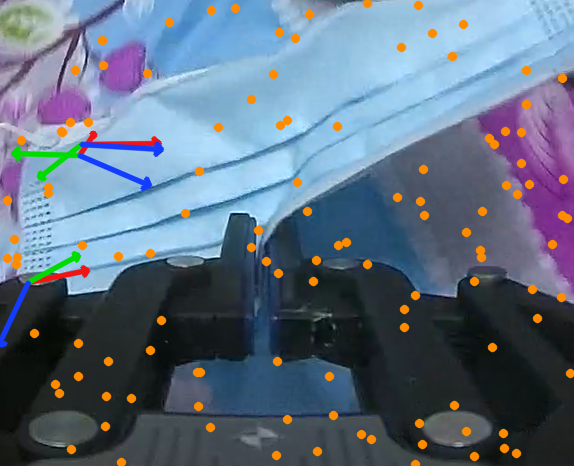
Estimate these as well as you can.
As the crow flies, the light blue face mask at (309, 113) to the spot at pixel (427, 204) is 77 mm.
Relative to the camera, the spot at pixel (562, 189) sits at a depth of 216 mm.
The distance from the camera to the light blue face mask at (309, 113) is 149 mm.
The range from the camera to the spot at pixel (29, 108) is 221 mm.
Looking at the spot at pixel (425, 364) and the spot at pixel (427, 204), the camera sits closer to the spot at pixel (425, 364).
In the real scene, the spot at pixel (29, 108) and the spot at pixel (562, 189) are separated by 188 mm, point to point.
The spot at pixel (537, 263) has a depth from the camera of 207 mm.
